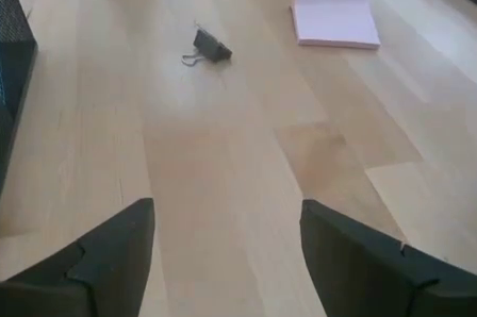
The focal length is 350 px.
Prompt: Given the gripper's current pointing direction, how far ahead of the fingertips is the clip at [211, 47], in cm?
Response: Approx. 22.0 centimetres.

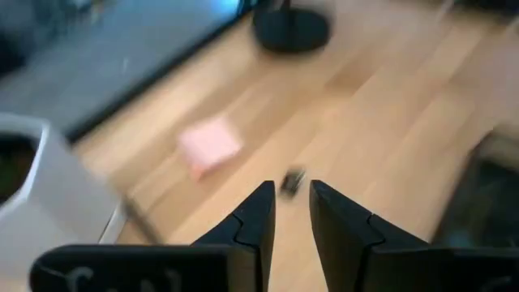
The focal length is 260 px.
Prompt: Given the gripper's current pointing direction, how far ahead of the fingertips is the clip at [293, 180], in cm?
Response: Approx. 20.3 centimetres.

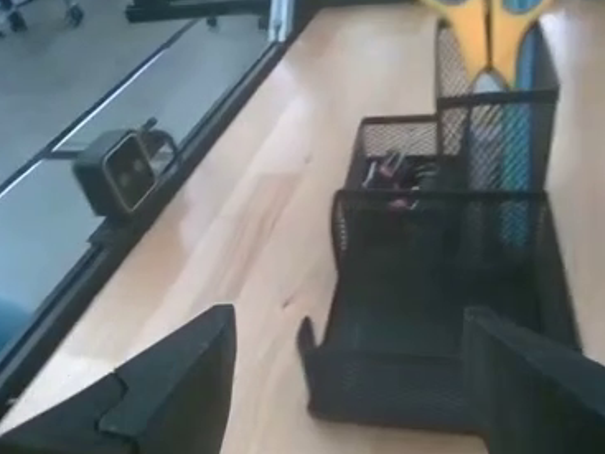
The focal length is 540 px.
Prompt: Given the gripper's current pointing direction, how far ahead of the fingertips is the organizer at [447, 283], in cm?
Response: Approx. 16.0 centimetres.

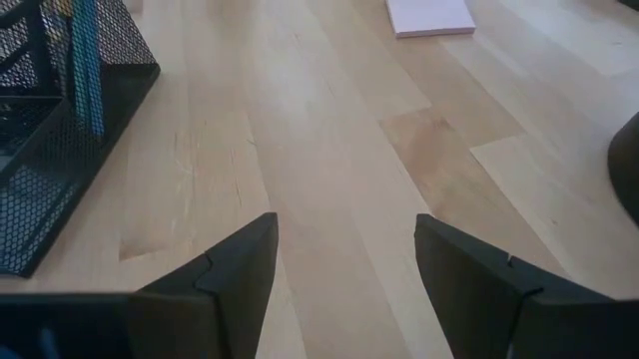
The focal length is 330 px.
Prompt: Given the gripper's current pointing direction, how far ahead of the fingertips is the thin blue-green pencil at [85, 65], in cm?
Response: Approx. 13.7 centimetres.

